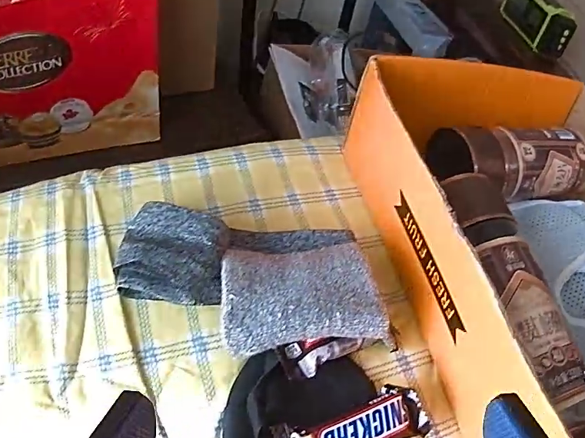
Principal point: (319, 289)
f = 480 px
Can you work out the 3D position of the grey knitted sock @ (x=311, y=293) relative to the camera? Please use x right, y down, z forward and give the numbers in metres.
[-0.003, 0.012, 0.248]
